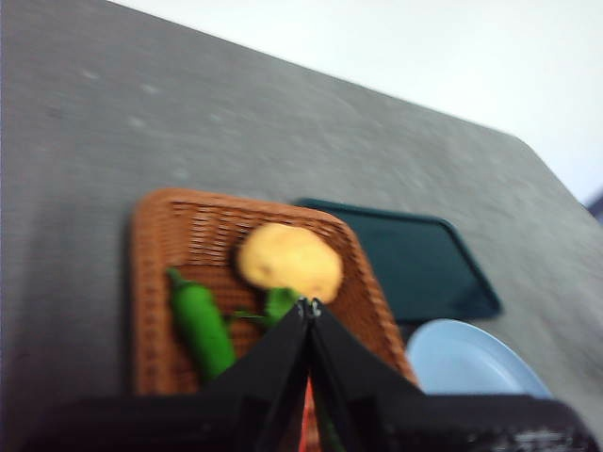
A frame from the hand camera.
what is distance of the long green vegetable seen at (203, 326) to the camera The depth is 29.1 cm.
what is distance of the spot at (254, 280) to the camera The depth is 33.7 cm.
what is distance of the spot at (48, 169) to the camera The depth is 36.9 cm.
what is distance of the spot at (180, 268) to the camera The depth is 35.3 cm.
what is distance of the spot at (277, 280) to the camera The depth is 33.2 cm.
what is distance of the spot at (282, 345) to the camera The depth is 9.8 cm.
